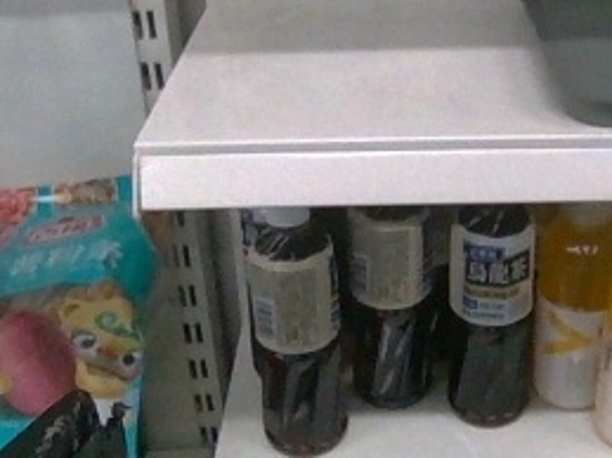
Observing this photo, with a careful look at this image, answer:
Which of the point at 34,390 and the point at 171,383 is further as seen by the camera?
the point at 171,383

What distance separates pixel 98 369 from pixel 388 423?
0.725 ft

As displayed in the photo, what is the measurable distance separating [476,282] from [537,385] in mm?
128

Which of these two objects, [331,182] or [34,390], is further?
[34,390]

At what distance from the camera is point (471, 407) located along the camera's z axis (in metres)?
0.723

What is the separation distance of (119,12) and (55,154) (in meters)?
0.156

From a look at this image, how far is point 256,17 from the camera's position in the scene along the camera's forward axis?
0.684 meters

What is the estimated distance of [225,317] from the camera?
3.341 ft

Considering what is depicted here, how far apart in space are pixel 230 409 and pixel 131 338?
0.341 feet

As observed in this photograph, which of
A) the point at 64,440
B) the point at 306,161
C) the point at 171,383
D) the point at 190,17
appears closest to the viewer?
the point at 64,440

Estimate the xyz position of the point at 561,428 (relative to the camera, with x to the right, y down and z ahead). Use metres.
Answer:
(0.194, 0.153, 0.717)

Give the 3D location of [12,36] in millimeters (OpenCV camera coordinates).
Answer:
(-252, -168, 848)

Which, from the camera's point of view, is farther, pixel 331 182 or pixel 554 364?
pixel 554 364

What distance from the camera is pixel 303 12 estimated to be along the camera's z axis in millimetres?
689

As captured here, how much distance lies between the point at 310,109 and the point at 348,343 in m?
0.254

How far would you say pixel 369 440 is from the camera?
0.728 m

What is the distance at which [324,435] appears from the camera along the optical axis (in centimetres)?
71.6

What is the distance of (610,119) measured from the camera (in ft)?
1.602

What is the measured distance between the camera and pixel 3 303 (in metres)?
0.750

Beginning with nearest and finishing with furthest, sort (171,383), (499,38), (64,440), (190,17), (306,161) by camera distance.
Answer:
(64,440) < (306,161) < (499,38) < (190,17) < (171,383)

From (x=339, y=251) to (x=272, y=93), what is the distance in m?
0.174

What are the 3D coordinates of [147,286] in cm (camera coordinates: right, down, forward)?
(-12.8, 4.7, 79.8)

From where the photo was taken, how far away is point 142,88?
870 mm
